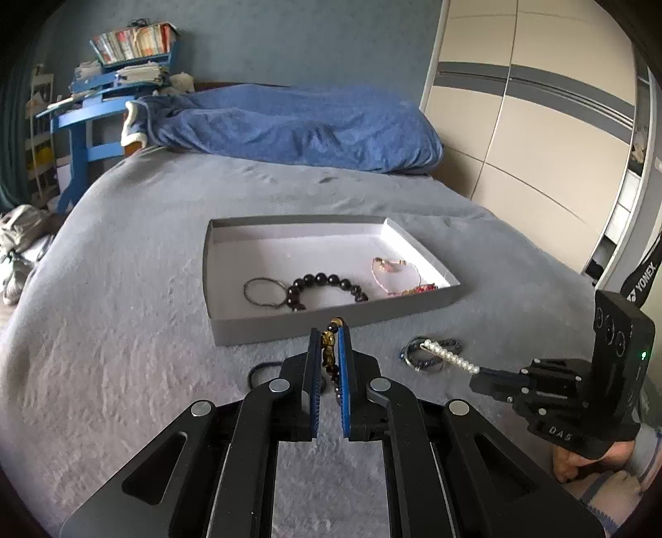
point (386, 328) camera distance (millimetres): 264
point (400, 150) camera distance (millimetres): 961
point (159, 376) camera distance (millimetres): 163
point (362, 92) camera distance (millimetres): 1094
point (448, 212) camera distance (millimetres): 700
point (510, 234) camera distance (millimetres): 655
